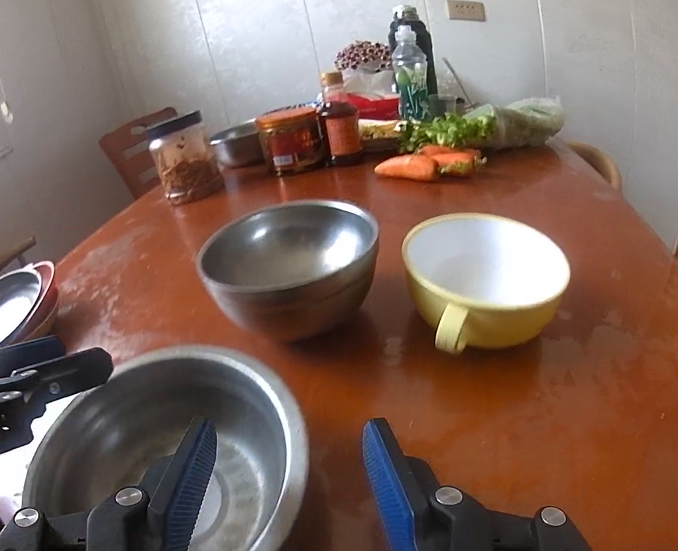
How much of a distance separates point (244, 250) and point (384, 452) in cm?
19.8

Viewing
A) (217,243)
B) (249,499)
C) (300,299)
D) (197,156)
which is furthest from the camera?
(197,156)

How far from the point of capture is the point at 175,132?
471mm

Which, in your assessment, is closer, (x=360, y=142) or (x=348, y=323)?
(x=348, y=323)

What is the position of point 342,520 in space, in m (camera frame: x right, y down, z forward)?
(0.005, 0.108, 0.136)

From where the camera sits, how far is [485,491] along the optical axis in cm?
13.8

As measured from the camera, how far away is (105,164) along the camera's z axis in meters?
1.217

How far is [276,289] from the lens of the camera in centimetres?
18.2

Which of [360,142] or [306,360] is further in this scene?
[360,142]

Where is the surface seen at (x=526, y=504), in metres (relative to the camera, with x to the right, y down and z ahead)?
(0.092, 0.100, 0.128)

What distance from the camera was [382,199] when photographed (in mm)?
424

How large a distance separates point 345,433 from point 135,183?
1.213m

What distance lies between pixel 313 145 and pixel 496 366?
1.448 ft

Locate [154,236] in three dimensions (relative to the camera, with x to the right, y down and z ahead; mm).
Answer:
(-240, -58, 438)

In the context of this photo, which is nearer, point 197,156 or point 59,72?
point 197,156

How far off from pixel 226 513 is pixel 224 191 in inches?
19.14

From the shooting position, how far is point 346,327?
0.245 metres

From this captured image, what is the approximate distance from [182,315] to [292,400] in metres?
0.175

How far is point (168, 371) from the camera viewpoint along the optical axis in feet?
0.578

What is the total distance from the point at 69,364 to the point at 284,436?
10.2 centimetres

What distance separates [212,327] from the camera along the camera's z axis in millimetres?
262

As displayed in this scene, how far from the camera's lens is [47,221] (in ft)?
3.153

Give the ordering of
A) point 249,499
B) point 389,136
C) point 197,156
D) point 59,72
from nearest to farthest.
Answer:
point 249,499, point 197,156, point 389,136, point 59,72
